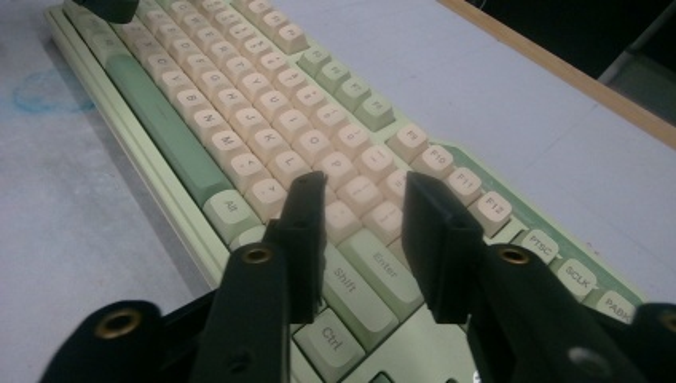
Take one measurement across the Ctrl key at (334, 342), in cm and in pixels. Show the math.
Physical span: about 1.7 cm
Endpoints: (311, 361), (349, 331)
Span in pixels = sqrt((349 - 311)^2 + (361 - 331)^2) = 48 px
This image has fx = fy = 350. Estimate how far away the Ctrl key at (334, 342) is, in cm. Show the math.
Distance = focal length * physical span / span in pixels = 350 * 1.7 / 48 = 12.4 cm
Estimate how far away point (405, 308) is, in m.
0.140
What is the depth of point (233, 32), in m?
0.228
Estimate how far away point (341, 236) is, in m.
0.154
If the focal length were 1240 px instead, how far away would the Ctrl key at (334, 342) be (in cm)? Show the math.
Distance = focal length * physical span / span in pixels = 1240 * 1.7 / 48 = 43.9 cm
